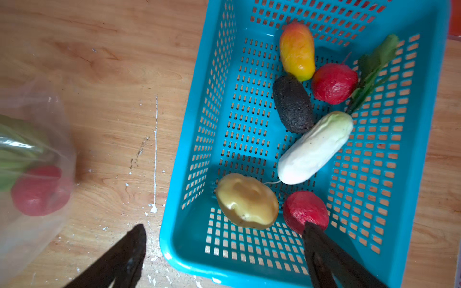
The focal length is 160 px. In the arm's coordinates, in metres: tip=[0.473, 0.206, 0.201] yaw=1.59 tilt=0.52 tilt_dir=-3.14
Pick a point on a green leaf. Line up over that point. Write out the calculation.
Green leaf: at (376, 59)
Going straight down, the gripper lands at: (222, 181)
Gap right in the image ~ 0.202 m
Gap up in the image ~ 0.152 m
Image right, in the arm's axes = (cos(yaw), sin(yaw)) = (cos(1.59), sin(1.59)) = (-0.019, 1.000)
Image up, in the arm's axes = (-sin(yaw), cos(yaw)) = (-1.000, -0.019)
Move = gap right * image right + gap up * image up = 0.202 * (-0.019, 1.000) + 0.152 * (-1.000, -0.019) = (-0.156, 0.199) m
Target = tip + move = (0.473, 0.206) + (-0.156, 0.199) = (0.317, 0.405) m
Distance to move = sqrt((-0.156)**2 + 0.199**2) = 0.253 m
Already lined up (within 0.02 m)? 0.253 >= 0.02, so no
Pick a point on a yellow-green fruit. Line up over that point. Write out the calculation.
Yellow-green fruit: at (246, 200)
Going straight down, the gripper lands at: (222, 181)
Gap right in the image ~ 0.033 m
Gap up in the image ~ -0.021 m
Image right, in the arm's axes = (cos(yaw), sin(yaw)) = (cos(1.59), sin(1.59)) = (-0.019, 1.000)
Image up, in the arm's axes = (-sin(yaw), cos(yaw)) = (-1.000, -0.019)
Move = gap right * image right + gap up * image up = 0.033 * (-0.019, 1.000) + (-0.021) * (-1.000, -0.019) = (0.020, 0.033) m
Target = tip + move = (0.473, 0.206) + (0.020, 0.033) = (0.493, 0.239) m
Distance to move = sqrt(0.020**2 + 0.033**2) = 0.039 m
Already lined up (within 0.02 m)? 0.039 >= 0.02, so no
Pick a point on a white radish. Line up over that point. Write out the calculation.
White radish: at (315, 147)
Going straight down, the gripper lands at: (222, 181)
Gap right in the image ~ 0.132 m
Gap up in the image ~ 0.045 m
Image right, in the arm's axes = (cos(yaw), sin(yaw)) = (cos(1.59), sin(1.59)) = (-0.019, 1.000)
Image up, in the arm's axes = (-sin(yaw), cos(yaw)) = (-1.000, -0.019)
Move = gap right * image right + gap up * image up = 0.132 * (-0.019, 1.000) + 0.045 * (-1.000, -0.019) = (-0.048, 0.131) m
Target = tip + move = (0.473, 0.206) + (-0.048, 0.131) = (0.425, 0.337) m
Distance to move = sqrt((-0.048)**2 + 0.131**2) = 0.140 m
Already lined up (within 0.02 m)? 0.140 >= 0.02, so no
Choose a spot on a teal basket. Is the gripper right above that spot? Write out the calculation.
Teal basket: at (186, 239)
Going straight down, the gripper lands at: (222, 181)
Gap right in the image ~ -0.041 m
Gap up in the image ~ -0.053 m
Image right, in the arm's axes = (cos(yaw), sin(yaw)) = (cos(1.59), sin(1.59)) = (-0.019, 1.000)
Image up, in the arm's axes = (-sin(yaw), cos(yaw)) = (-1.000, -0.019)
Move = gap right * image right + gap up * image up = -0.041 * (-0.019, 1.000) + (-0.053) * (-1.000, -0.019) = (0.054, -0.040) m
Target = tip + move = (0.473, 0.206) + (0.054, -0.040) = (0.527, 0.166) m
Distance to move = sqrt(0.054**2 + (-0.040)**2) = 0.067 m
Lined up (within 0.02 m)? 0.067 >= 0.02, so no
